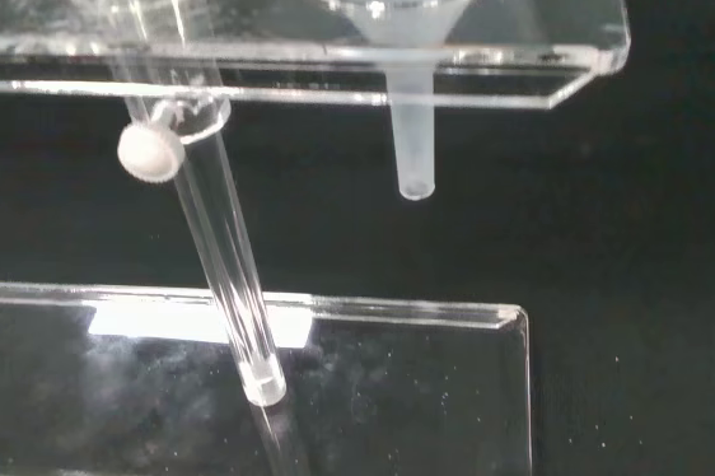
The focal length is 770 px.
Prompt: need width of the white knob at x=150, y=150
Response: 0.013 metres

Prompt: Distance of the white knob at x=150, y=150 from the lens?
Response: 0.167 metres

Prompt: Quick check: how far is the base plate at x=82, y=396 from the white knob at x=150, y=150?
Response: 0.169 metres

